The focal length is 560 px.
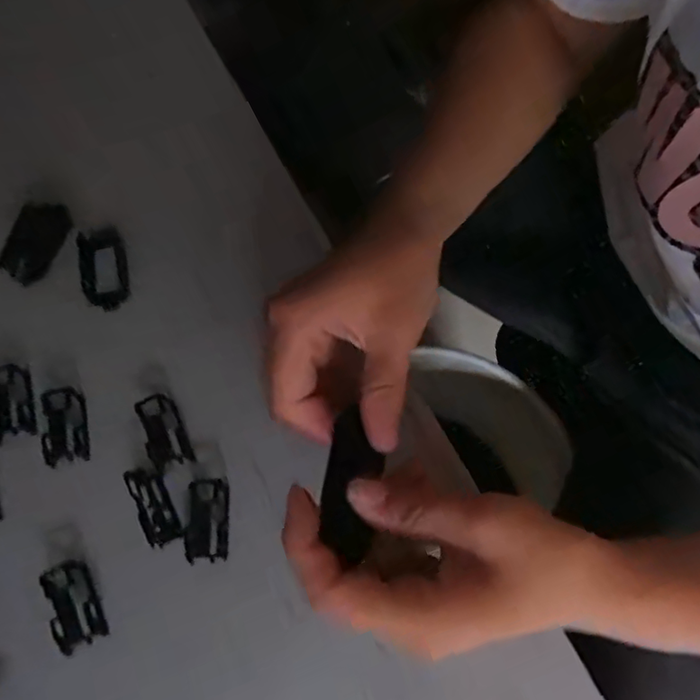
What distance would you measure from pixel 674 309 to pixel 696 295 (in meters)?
0.06

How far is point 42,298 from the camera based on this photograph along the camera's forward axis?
13.27 inches

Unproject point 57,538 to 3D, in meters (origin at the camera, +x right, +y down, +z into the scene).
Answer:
(-0.150, 0.099, 0.303)

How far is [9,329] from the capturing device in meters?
0.33

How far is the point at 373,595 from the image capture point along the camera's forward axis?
194 mm

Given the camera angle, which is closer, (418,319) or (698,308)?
(418,319)

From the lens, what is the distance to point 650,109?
0.831 ft

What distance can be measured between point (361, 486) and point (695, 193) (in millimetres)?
204

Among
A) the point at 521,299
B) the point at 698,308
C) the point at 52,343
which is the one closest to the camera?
the point at 698,308

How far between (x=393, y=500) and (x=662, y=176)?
20.0 cm

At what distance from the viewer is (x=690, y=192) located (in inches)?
9.82

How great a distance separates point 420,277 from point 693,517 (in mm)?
308

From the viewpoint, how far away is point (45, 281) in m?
0.34

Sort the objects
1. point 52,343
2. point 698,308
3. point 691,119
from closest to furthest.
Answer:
point 691,119 → point 698,308 → point 52,343

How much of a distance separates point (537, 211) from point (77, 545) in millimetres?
385

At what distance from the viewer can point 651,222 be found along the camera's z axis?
0.920 feet

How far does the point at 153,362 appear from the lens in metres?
0.34

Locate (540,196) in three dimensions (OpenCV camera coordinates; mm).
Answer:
(151, -119, 427)

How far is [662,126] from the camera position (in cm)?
24.7

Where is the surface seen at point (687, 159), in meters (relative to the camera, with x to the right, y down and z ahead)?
(0.153, -0.085, 0.240)

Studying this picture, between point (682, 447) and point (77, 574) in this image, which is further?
point (682, 447)

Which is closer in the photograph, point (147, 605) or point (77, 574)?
point (77, 574)

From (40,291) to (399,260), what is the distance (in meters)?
0.22
